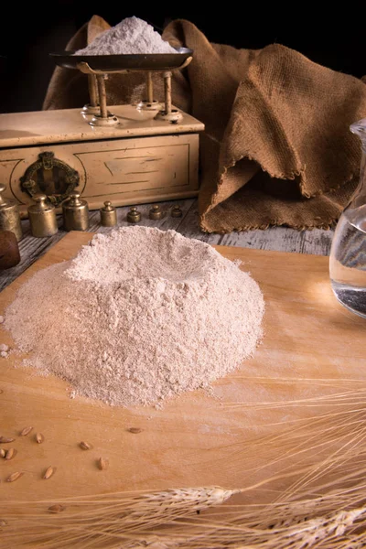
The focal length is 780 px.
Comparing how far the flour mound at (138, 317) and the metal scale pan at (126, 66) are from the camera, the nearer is the flour mound.
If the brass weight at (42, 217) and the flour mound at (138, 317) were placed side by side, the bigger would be the flour mound.
